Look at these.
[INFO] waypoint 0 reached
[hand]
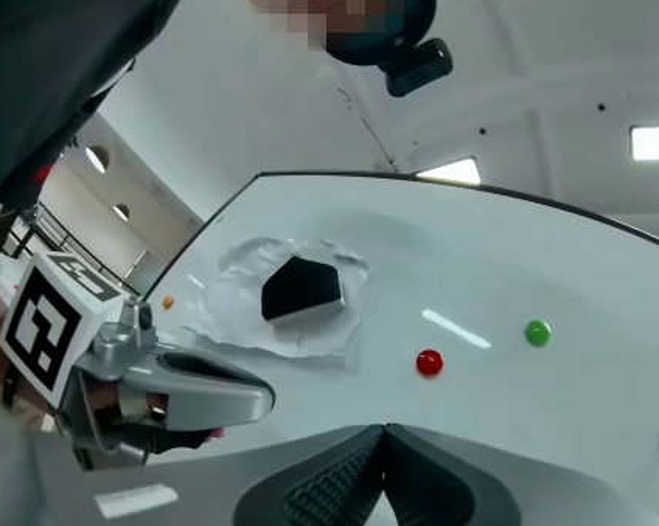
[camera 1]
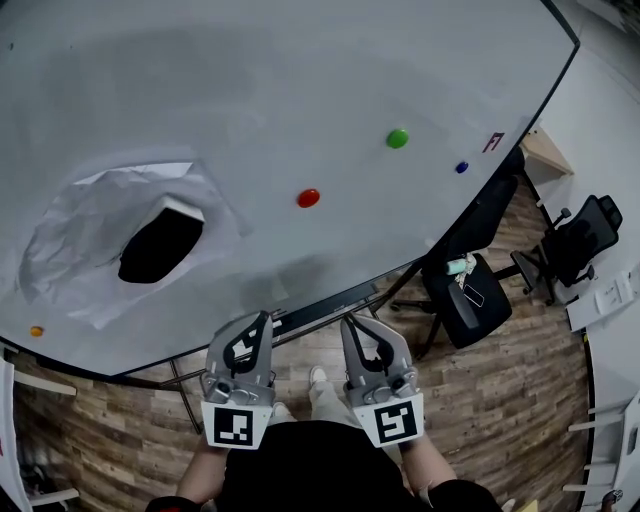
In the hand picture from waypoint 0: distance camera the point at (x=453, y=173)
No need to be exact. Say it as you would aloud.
One hundred fifty centimetres
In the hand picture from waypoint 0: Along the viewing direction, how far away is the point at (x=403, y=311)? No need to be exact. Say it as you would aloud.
Twenty-eight centimetres
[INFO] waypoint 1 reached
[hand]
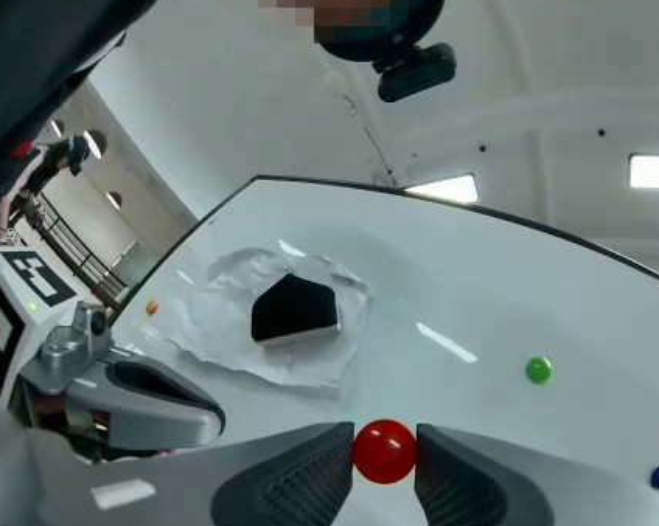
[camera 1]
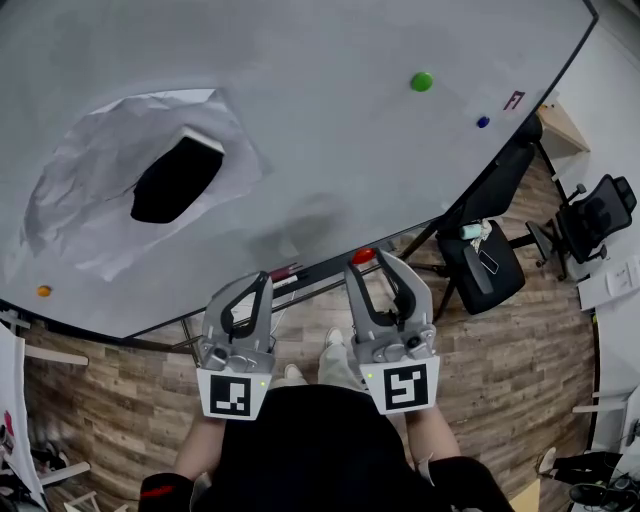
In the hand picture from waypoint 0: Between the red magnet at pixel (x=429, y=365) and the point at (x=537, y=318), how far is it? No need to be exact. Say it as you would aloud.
Fifteen centimetres
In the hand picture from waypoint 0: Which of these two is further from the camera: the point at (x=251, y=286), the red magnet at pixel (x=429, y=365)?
The point at (x=251, y=286)
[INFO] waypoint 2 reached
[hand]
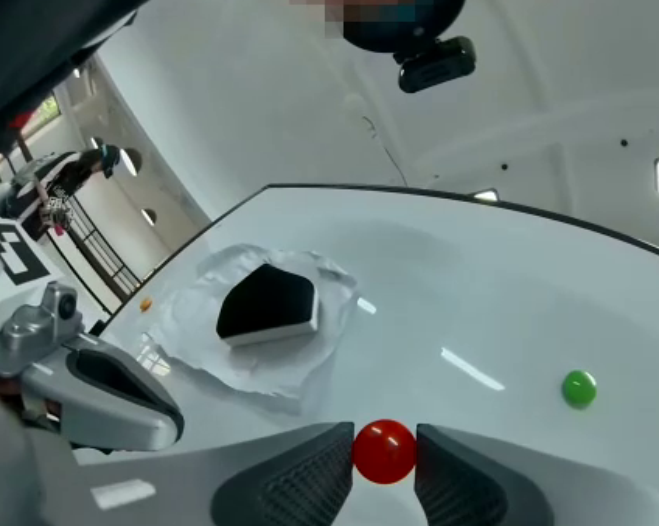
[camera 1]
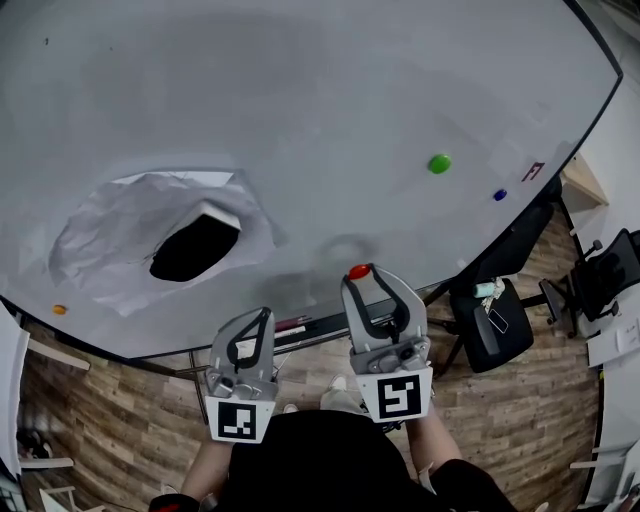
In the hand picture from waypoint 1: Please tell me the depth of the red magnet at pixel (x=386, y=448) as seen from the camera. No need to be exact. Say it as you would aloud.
Eight centimetres
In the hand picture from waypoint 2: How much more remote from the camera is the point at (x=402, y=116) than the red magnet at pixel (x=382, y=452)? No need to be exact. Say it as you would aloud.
Two hundred nine centimetres
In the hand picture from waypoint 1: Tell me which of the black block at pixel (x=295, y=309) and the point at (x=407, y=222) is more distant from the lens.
The point at (x=407, y=222)
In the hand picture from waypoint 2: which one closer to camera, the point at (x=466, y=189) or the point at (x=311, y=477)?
The point at (x=311, y=477)
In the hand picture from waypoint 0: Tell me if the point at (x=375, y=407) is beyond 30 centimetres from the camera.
No
